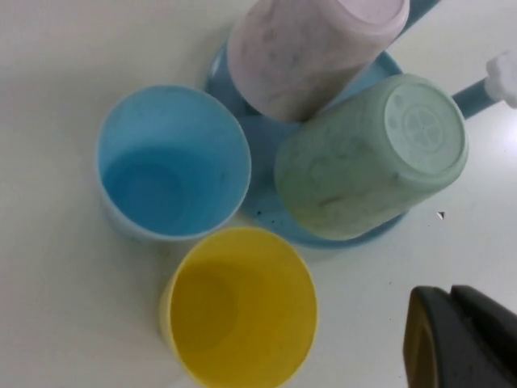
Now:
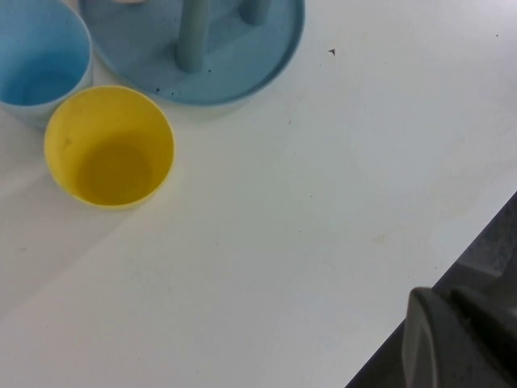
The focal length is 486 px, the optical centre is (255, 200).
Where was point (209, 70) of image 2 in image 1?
hidden
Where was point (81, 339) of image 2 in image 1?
out of view
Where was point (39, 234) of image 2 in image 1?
[88, 362]
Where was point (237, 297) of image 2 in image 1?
out of view
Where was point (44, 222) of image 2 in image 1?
[97, 348]
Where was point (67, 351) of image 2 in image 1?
out of view
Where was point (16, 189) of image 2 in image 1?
[76, 299]
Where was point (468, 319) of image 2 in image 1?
on the gripper
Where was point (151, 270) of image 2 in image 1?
out of view
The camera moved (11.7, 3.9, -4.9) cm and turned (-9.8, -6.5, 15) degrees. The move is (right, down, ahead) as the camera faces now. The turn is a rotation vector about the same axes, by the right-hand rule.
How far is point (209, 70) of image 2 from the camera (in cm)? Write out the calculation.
Match in image 1: hidden, so can't triangulate
Depth by eye ≈ 41.3 cm
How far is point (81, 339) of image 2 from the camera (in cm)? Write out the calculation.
Match in image 1: out of view, so can't triangulate
Depth by eye ≈ 36.0 cm
